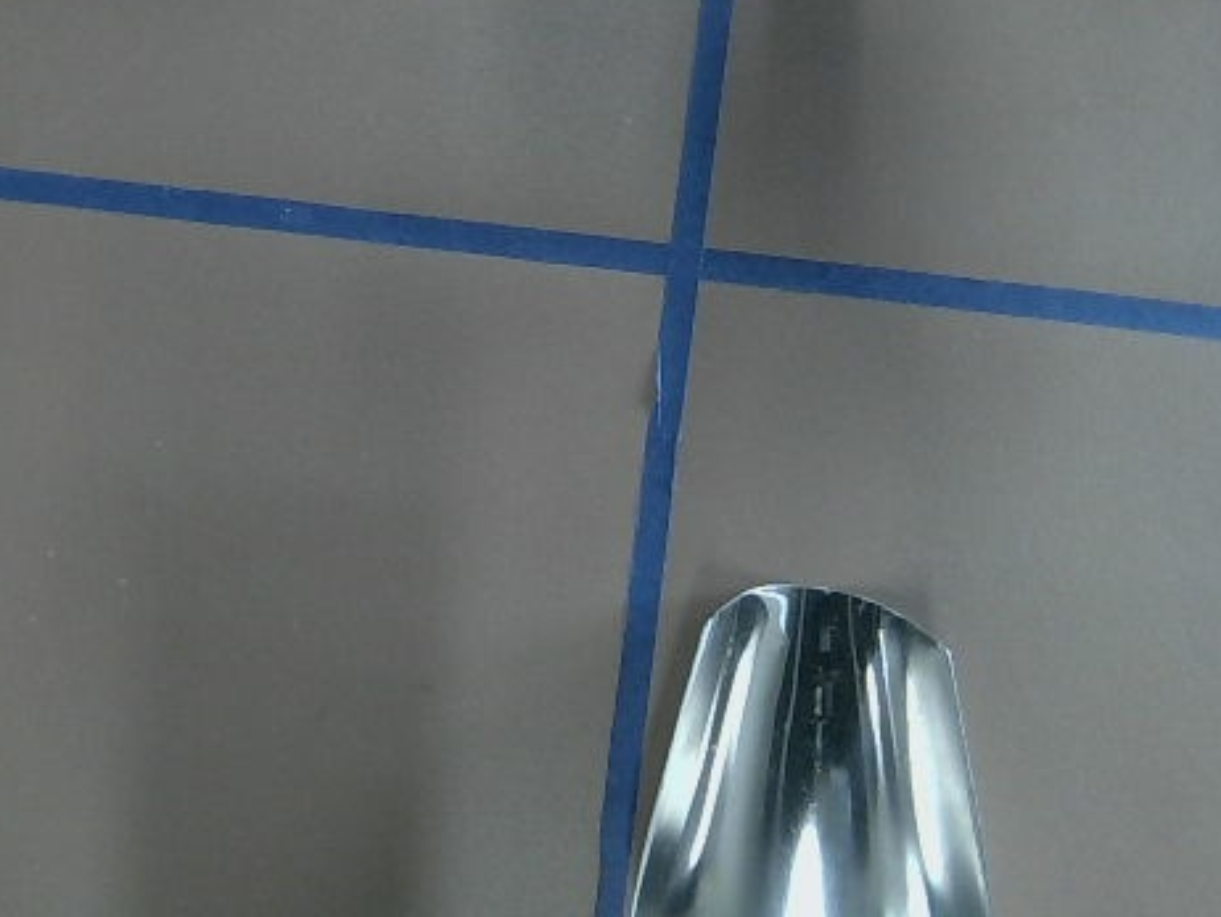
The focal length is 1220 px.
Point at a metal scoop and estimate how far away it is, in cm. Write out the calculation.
Position in the image: (810, 902)
Edge pixels: (646, 845), (979, 845)
Size in pixels = 979 - 646 = 333 px
Physical size: about 9.4 cm
Distance = focal length * physical size / size in pixels = 1220 * 9.4 / 333 = 34.4 cm
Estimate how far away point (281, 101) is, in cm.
37.6
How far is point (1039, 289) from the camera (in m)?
0.37
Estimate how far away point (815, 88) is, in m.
0.37
